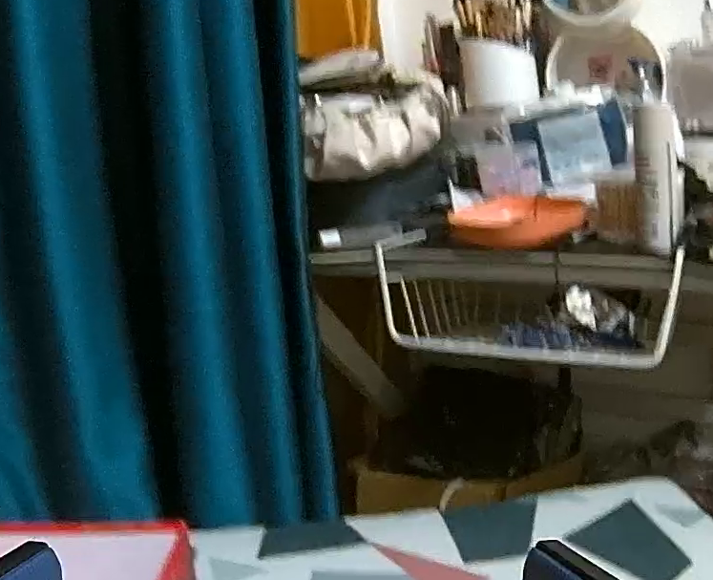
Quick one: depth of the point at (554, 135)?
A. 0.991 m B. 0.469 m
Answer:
A
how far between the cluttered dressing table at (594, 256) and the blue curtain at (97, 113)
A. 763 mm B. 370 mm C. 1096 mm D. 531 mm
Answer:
D
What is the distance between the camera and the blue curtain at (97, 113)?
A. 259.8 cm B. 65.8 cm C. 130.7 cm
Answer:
B
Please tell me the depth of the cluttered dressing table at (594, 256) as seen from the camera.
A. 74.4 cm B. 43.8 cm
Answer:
A
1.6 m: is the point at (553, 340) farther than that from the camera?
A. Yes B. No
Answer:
B
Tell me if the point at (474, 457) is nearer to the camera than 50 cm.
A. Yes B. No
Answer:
B
